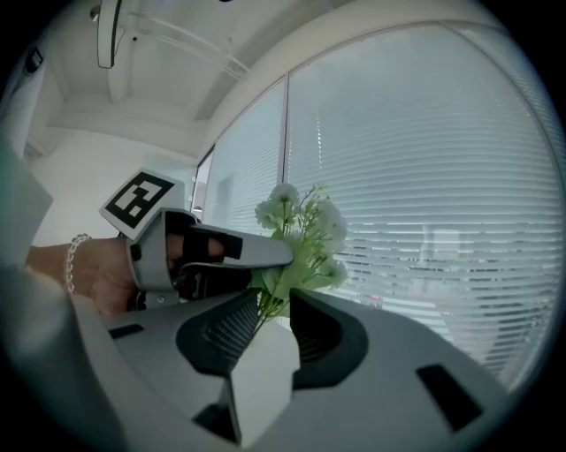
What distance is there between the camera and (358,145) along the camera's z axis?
1.238 ft

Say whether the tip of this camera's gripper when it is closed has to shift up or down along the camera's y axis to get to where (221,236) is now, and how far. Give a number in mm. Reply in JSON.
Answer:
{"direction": "up", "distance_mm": 43}

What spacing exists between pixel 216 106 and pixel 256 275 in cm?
317.2

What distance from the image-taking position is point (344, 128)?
41.1 cm

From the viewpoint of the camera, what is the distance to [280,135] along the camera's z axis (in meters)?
0.631

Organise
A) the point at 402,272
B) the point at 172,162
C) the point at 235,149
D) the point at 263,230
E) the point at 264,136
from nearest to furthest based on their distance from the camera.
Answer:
the point at 402,272 < the point at 263,230 < the point at 264,136 < the point at 235,149 < the point at 172,162

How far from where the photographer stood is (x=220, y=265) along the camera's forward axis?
0.102 metres

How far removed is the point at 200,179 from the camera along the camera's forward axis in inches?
82.40

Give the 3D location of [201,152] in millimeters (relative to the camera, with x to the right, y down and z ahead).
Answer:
(-1402, -1251, 1942)

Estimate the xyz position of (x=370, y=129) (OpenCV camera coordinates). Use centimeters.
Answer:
(29.8, -32.4, 34.8)

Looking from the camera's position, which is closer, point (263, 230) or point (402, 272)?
point (402, 272)

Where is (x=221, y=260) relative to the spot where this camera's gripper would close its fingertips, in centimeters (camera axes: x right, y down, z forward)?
(-4.4, -2.2, -0.2)

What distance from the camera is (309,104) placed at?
52.7 cm

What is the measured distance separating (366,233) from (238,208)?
728 mm

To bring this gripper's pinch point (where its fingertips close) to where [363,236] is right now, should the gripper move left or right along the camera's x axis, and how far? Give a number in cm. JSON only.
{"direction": "right", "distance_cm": 24.5}

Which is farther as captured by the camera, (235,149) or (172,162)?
(172,162)

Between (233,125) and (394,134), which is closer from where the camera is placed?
(394,134)

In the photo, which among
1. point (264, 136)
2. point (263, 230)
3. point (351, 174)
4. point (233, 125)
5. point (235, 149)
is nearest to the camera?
point (351, 174)

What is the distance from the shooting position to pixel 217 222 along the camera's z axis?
104.1 centimetres

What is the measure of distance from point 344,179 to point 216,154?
1.474 meters

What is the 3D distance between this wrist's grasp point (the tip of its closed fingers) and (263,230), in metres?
0.544

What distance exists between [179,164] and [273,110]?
2088mm

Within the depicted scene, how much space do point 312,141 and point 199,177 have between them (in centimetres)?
230.4

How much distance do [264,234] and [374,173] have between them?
1.651 ft

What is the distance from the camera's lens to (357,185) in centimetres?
37.8

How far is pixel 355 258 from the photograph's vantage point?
0.361m

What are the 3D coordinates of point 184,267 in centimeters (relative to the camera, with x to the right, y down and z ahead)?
(-8.1, 3.6, 9.4)
